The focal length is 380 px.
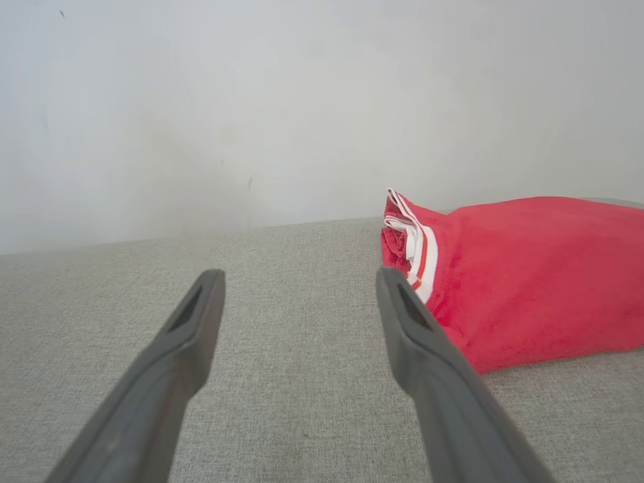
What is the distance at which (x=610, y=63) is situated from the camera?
0.433 metres

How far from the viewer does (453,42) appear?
430mm

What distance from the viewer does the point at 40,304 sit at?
0.958ft

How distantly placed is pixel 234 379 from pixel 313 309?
6.8 cm

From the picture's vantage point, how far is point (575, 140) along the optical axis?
0.475m

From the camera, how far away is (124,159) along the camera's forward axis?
1.657 feet

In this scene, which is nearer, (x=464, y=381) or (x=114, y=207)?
(x=464, y=381)

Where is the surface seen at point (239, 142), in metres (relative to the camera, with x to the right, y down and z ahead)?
(-0.106, -0.128, 0.491)

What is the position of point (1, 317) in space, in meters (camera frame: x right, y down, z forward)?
(-0.247, 0.059, 0.283)

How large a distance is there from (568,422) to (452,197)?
1.238 feet

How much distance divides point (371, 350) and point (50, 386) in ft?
0.612

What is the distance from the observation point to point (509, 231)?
26.4 cm

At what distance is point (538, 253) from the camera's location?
239 mm

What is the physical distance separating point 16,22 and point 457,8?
51.4cm

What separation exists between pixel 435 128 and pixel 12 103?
546 mm

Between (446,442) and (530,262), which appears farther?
(530,262)

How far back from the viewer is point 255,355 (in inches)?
8.69

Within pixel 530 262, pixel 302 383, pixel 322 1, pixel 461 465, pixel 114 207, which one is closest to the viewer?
pixel 461 465

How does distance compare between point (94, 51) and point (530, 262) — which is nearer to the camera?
point (530, 262)

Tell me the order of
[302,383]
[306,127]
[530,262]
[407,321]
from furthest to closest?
1. [306,127]
2. [530,262]
3. [302,383]
4. [407,321]

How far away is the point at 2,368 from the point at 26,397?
0.042 meters

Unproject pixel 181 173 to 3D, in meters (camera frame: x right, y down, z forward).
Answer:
(-0.190, -0.093, 0.512)

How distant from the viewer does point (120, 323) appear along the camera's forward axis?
0.850 ft
